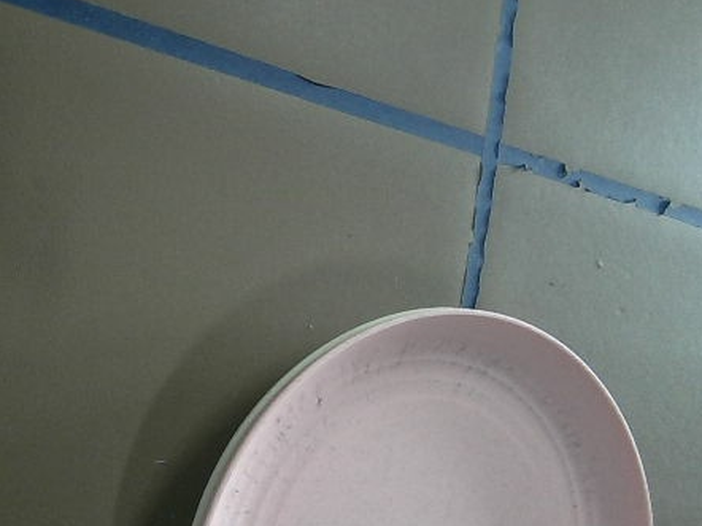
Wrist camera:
What's the 3D distance the spot at pixel x=621, y=340 to the spot at pixel x=253, y=118 in millimeters?
=> Approximately 234mm.
Estimate depth: the spot at pixel x=253, y=118. I need it in millimeters.
=> Approximately 308mm.
How much extra distance from the camera does the spot at pixel x=642, y=323 have compared with the spot at pixel x=300, y=153 in millimeters?
=> Approximately 96mm.
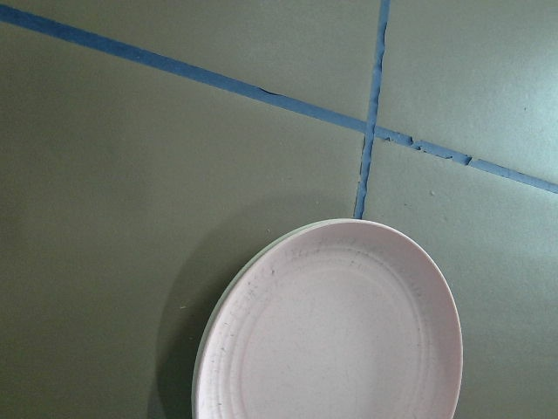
What's the 3D distance the spot at pixel x=438, y=138 to the spot at pixel x=393, y=81 in millimeters?
=> Approximately 72mm.
Estimate depth: the spot at pixel x=393, y=81. I need it in millimeters.
=> Approximately 364mm.
How much extra distance from the camera does the spot at pixel x=338, y=168 have compared with the spot at pixel x=122, y=286 in millimeters?
=> Approximately 72mm.
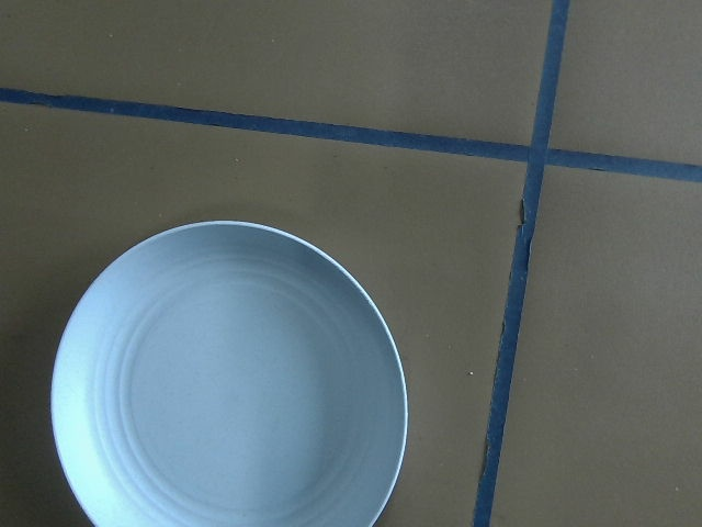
What's the 3D distance the spot at pixel x=160, y=290 to the spot at pixel x=287, y=414 in millimeters?
=> Approximately 117mm.
Estimate depth: the spot at pixel x=160, y=290. I need it in millimeters.
=> Approximately 335mm.
